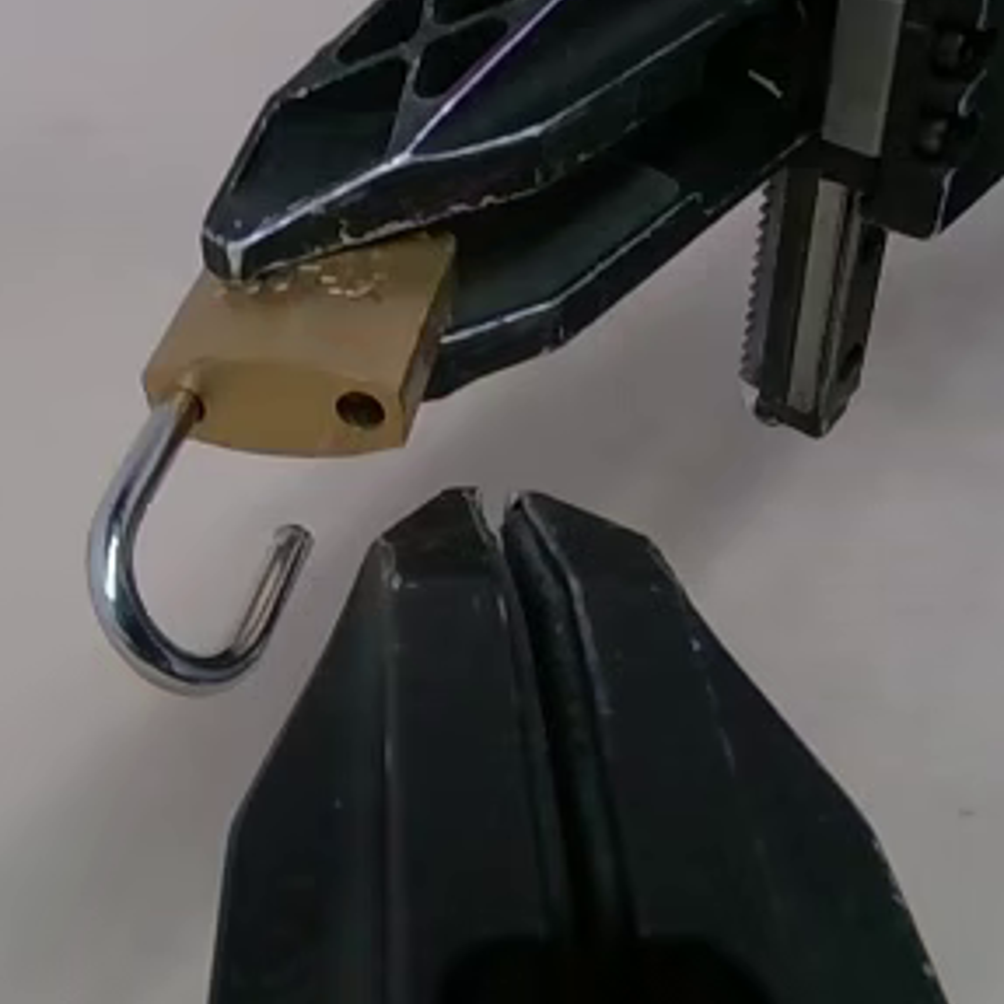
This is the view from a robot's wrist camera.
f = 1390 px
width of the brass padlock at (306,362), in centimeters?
around 1.7 centimetres
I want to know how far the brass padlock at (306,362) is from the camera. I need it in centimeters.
around 11.9 centimetres
